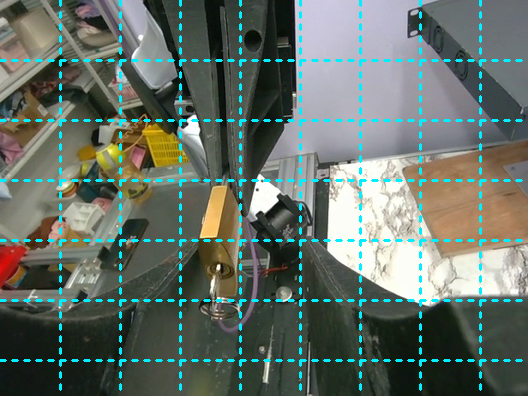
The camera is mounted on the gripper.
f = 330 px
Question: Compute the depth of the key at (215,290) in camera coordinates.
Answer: 123 mm.

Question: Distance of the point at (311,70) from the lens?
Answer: 654 mm.

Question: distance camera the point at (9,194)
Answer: 1628 mm.

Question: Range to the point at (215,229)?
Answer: 116 mm.

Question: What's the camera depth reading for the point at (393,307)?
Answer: 68 mm.

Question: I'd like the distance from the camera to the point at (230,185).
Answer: 152 mm.

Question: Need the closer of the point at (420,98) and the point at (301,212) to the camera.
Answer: The point at (301,212).

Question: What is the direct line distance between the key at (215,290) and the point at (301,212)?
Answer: 427 mm.

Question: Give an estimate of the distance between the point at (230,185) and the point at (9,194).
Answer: 1960 mm.

